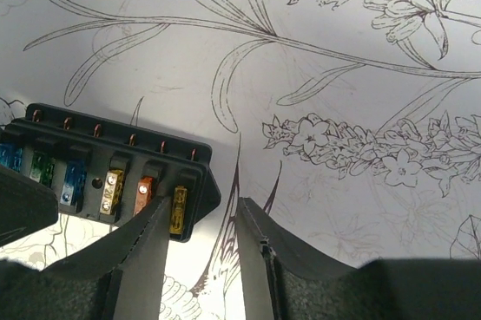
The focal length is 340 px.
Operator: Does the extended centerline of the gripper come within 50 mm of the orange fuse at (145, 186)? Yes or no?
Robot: yes
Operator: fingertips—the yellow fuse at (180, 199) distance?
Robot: around 10 mm
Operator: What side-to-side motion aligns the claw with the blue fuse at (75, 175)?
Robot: left: 52 mm
